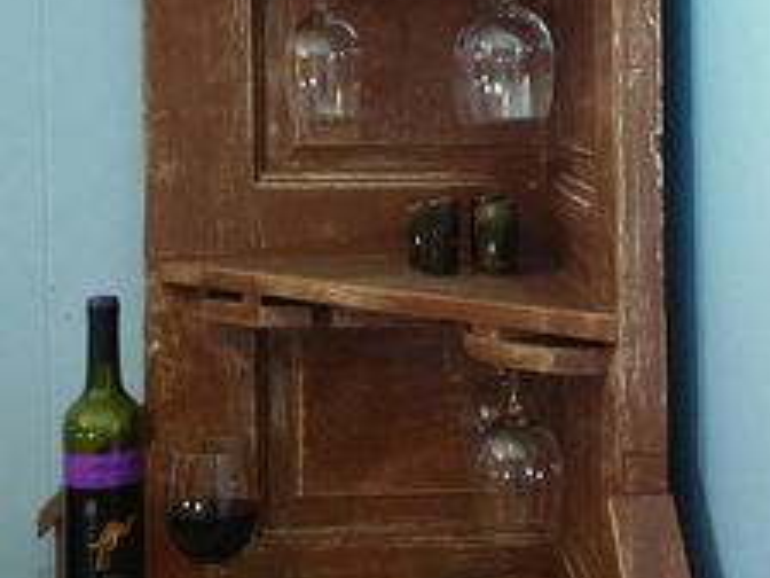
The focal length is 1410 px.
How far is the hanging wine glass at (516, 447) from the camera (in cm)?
135.4
